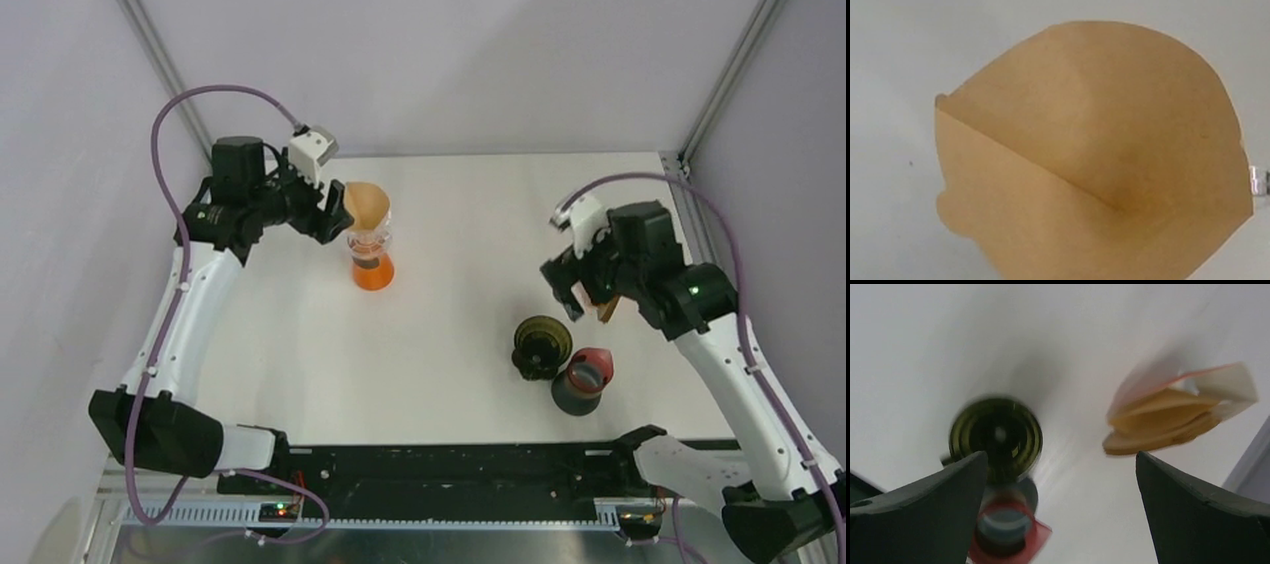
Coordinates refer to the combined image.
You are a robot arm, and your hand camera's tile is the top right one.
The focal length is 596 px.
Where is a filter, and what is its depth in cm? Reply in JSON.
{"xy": [1097, 170], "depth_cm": 27.2}
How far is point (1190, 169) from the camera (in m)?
0.238
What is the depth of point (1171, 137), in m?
0.239
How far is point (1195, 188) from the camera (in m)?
0.237
